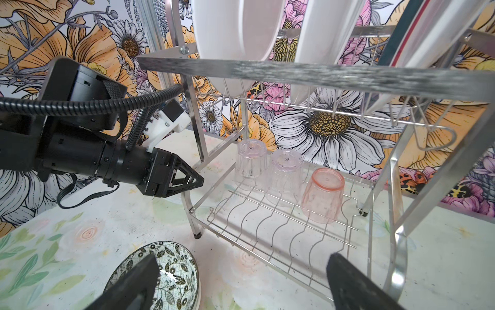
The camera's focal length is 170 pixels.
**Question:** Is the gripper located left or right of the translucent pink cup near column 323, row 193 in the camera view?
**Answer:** left

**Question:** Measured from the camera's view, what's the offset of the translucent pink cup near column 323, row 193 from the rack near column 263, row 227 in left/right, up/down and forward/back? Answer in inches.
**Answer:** 4 in to the right, 3 in up and 4 in back

